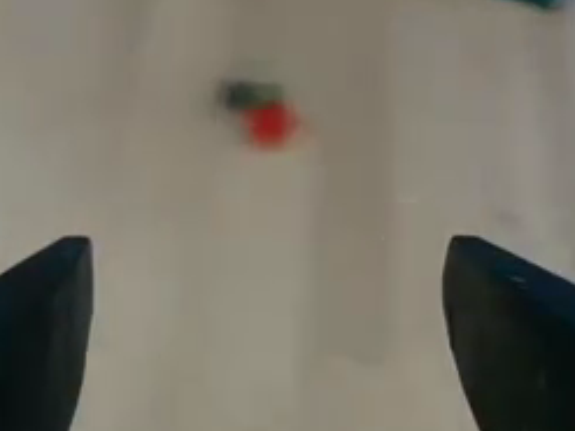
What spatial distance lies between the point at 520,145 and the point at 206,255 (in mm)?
195

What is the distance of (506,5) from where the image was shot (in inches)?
19.20

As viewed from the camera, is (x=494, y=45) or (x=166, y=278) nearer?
(x=166, y=278)

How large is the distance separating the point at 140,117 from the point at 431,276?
0.550 feet

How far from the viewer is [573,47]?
19.14 inches

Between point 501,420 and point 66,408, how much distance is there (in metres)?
0.05

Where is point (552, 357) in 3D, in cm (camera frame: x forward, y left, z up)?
(8.4, -2.7, -1.5)

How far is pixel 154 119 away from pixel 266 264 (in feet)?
0.31

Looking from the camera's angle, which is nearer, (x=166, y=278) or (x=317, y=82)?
(x=166, y=278)

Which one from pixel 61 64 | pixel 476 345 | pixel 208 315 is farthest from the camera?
pixel 61 64

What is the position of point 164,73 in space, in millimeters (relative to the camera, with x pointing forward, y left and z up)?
(401, 68, 77)

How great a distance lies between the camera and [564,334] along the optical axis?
0.08m

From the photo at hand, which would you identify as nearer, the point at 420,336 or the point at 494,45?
the point at 420,336

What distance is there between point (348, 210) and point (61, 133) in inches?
5.94

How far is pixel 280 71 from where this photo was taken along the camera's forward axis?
42.1 cm

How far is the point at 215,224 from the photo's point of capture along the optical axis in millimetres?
371

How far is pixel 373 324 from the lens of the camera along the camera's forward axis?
369 millimetres

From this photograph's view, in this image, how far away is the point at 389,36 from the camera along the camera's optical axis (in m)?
0.45

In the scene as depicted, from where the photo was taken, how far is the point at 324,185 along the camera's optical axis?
39.6 centimetres

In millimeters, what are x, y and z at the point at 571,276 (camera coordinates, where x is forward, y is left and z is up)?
(409, -144, -30)

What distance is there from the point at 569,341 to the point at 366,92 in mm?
359

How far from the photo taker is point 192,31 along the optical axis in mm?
418

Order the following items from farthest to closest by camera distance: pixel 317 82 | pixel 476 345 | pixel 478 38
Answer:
pixel 478 38, pixel 317 82, pixel 476 345
